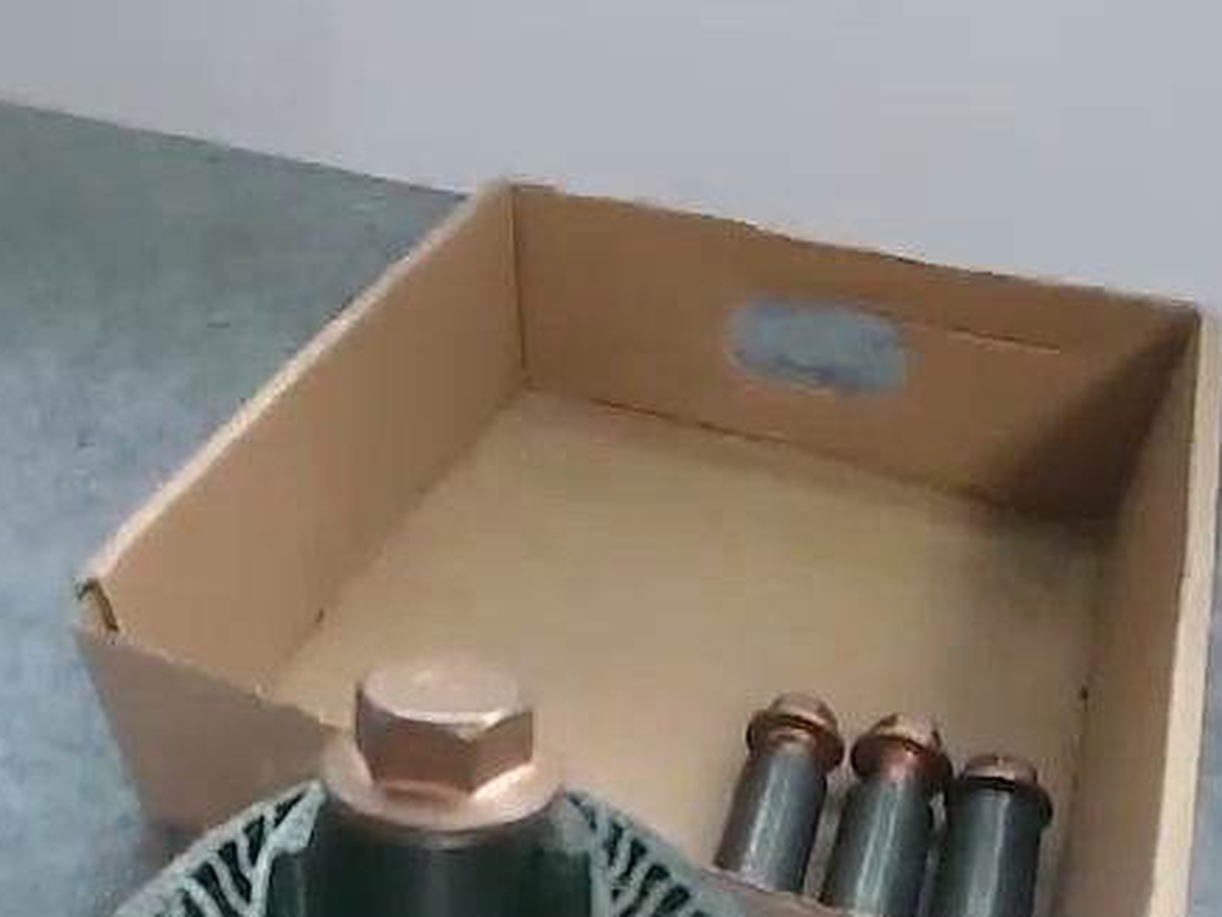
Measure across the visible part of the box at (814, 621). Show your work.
Physical size ≈ 18.6 cm
Edge pixels: (263, 390), (1195, 782)
Size in pixels = √((1195 - 263)² + (782 - 390)²) = 1011 px
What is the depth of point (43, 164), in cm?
55.6
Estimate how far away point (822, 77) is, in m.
0.405
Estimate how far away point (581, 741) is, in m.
0.291
